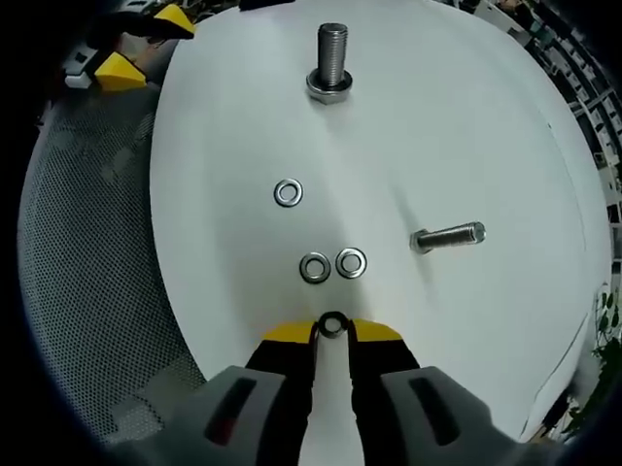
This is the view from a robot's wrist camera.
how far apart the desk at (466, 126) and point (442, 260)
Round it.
0.14 m
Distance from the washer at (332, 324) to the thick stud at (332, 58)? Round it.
0.18 m
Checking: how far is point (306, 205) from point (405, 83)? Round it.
0.16 m
